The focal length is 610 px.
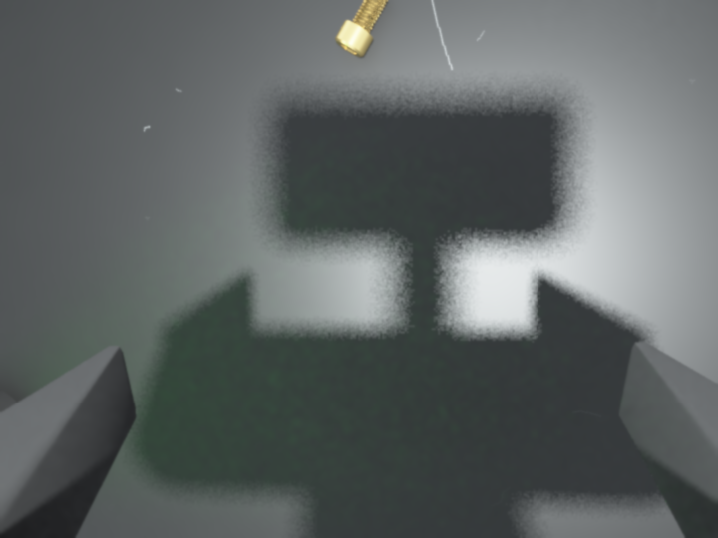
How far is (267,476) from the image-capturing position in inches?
14.71

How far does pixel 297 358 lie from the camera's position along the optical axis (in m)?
0.367

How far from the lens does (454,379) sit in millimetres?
351

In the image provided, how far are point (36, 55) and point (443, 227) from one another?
28.1cm

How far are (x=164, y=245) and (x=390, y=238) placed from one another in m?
0.141

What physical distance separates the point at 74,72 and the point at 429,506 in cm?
34.4

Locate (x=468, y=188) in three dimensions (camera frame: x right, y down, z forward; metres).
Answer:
(0.061, -0.045, 0.345)

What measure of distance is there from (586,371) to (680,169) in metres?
0.118

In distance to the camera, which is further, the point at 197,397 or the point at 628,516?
the point at 197,397

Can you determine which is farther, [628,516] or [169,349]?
[169,349]

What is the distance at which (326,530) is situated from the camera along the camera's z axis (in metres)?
0.368

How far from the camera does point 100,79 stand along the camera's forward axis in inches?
15.10

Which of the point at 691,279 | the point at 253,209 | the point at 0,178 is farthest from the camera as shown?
the point at 0,178

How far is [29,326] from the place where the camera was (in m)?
0.400

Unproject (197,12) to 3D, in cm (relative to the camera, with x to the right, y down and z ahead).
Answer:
(-9.7, -15.5, 37.0)

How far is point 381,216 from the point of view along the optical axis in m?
0.355

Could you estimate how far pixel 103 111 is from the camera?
15.12 inches
